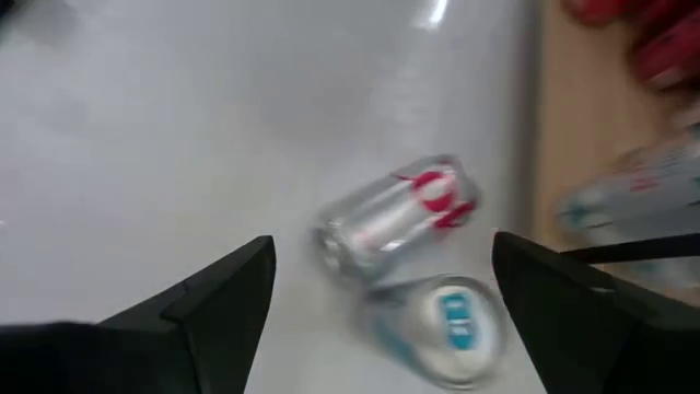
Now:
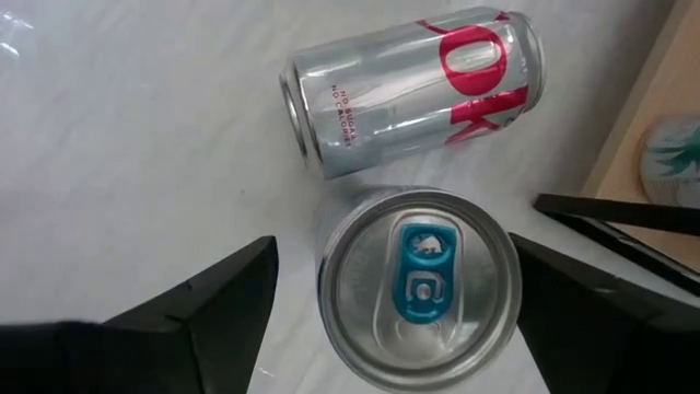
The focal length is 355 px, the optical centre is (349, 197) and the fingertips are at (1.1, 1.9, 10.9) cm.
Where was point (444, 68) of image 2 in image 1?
[416, 199]
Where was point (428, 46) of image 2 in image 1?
[403, 189]
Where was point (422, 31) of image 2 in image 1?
[396, 181]
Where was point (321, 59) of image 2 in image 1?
[340, 211]
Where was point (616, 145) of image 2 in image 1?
[537, 216]
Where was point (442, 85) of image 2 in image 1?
[419, 210]
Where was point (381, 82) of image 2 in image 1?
[380, 217]
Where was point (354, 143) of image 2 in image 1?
[378, 259]
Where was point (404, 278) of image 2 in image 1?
[450, 326]
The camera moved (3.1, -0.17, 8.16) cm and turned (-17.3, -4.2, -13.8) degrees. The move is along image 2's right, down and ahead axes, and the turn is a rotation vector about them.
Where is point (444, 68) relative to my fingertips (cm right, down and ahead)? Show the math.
Same point in image 1: (416, 199)
Lens distortion: small
Corrected for the turn = (416, 199) rotated by (17.3, 4.2, 13.8) degrees = (457, 109)
Disparity in y = 109 - 68 = 41 px
Pixels from centre = 109 - 197 = -88 px
Depth = (focal length * move down - pixels from centre * move ahead) / disparity = (355 * (-0.17) - (-88) * 8.16) / 41 = (-60.35 - (-718.08)) / 41 = 657.73 / 41 = 16.0 cm
Right of the camera = (x - centre x) * depth / focal length = (444 - 349) * 16.0 / 355 = 4.3 cm
Down from the camera = (y - centre y) * depth / focal length = (68 - 197) * 16.0 / 355 = -5.8 cm
From the fingertips = (right, down, depth) - fingertips = (4.3, -5.8, 16.0) - (1.1, 1.9, 10.9) = (3.2, -7.7, 5.1) cm
Would the fingertips close on that exact spot? no
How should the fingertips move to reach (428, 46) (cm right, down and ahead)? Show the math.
Same point in image 1: (403, 189)
Lens distortion: small
Corrected for the turn = (403, 189) rotated by (17.3, 4.2, 13.8) degrees = (447, 95)
Disparity in y = 95 - 46 = 49 px
Pixels from centre = 95 - 197 = -102 px
Depth = (focal length * move down - pixels from centre * move ahead) / disparity = (355 * (-0.17) - (-102) * 8.16) / 49 = (-60.35 - (-832.32)) / 49 = 771.97 / 49 = 15.8 cm
Right of the camera = (x - centre x) * depth / focal length = (428 - 349) * 15.8 / 355 = 3.5 cm
Down from the camera = (y - centre y) * depth / focal length = (46 - 197) * 15.8 / 355 = -6.7 cm
From the fingertips = (right, down, depth) - fingertips = (3.5, -6.7, 15.8) - (1.1, 1.9, 10.9) = (2.4, -8.6, 4.9) cm
Would the fingertips close on that exact spot? no
